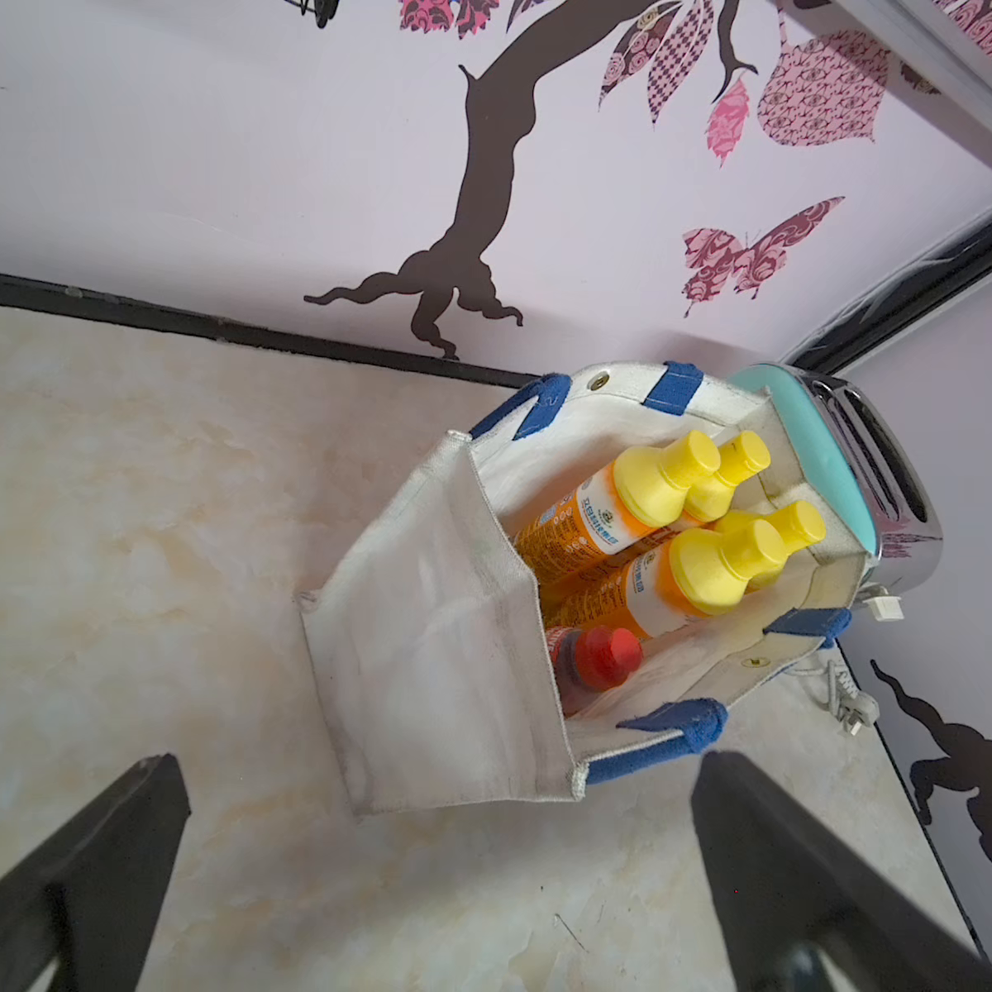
How much distance separates the camera from the bag seen at (421,622)?
(A) 0.649 metres
(B) 0.294 metres
(C) 0.198 metres
(D) 0.437 metres

(B) 0.294 metres

is the round red cap seen at (608,659) more right than the gripper fingers
(A) No
(B) Yes

(B) Yes

The gripper needs to line up with the bag seen at (421,622); what side-to-side move does that take in metres?

0.007 metres left

